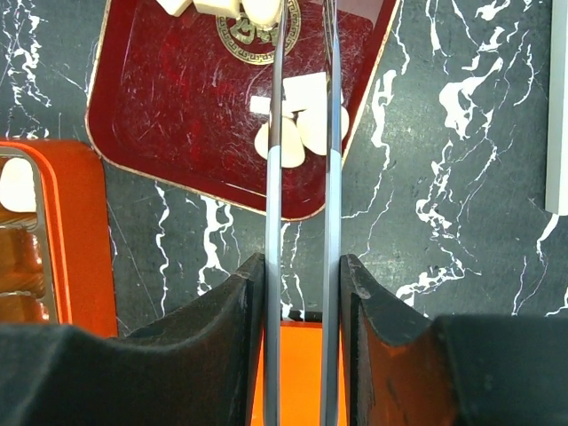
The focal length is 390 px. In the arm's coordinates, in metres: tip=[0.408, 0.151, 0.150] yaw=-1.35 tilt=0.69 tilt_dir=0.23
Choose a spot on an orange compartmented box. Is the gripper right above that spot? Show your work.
Orange compartmented box: pixel (35, 181)
Spot straight below the gripper: (311, 211)
Gap right in the picture ≈ -0.152 m
Gap up in the picture ≈ 0.026 m
Picture right, in the arm's axes = (cos(yaw), sin(yaw)) = (cos(-1.35), sin(-1.35)) = (0.219, -0.976)
Picture up, in the arm's axes = (-sin(yaw), cos(yaw)) = (0.976, 0.219)
Move = gap right × picture right + gap up × picture up = -0.152 × (0.219, -0.976) + 0.026 × (0.976, 0.219) = (-0.008, 0.154) m
Target = tip + move = (0.408, 0.151) + (-0.008, 0.154) = (0.400, 0.305) m
Length of the move = √((-0.008)² + 0.154²) = 0.154 m
Lined up (within 0.02 m)? 0.154 ≥ 0.02, so no
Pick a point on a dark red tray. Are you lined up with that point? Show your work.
Dark red tray: pixel (171, 122)
Spot straight below the gripper: (311, 211)
Gap right in the picture ≈ -0.095 m
Gap up in the picture ≈ 0.061 m
Picture right, in the arm's axes = (cos(yaw), sin(yaw)) = (cos(-1.35), sin(-1.35)) = (0.219, -0.976)
Picture up, in the arm's axes = (-sin(yaw), cos(yaw)) = (0.976, 0.219)
Move = gap right × picture right + gap up × picture up = -0.095 × (0.219, -0.976) + 0.061 × (0.976, 0.219) = (0.039, 0.106) m
Target = tip + move = (0.408, 0.151) + (0.039, 0.106) = (0.447, 0.257) m
Length of the move = √(0.039² + 0.106²) = 0.113 m
Lined up (within 0.02 m)? 0.113 ≥ 0.02, so no
